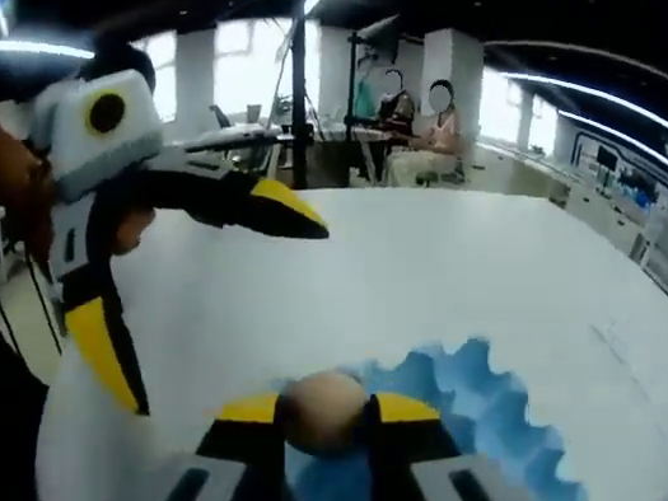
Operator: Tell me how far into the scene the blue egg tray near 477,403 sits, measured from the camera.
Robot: 11.0 cm or so.
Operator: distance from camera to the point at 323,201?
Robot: I'd estimate 46.1 cm.
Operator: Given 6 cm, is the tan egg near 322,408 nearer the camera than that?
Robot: No
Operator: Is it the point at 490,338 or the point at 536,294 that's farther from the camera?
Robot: The point at 536,294 is further away.
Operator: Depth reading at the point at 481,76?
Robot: Close to 310.8 cm.
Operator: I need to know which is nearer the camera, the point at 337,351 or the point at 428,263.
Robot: The point at 337,351, I think.
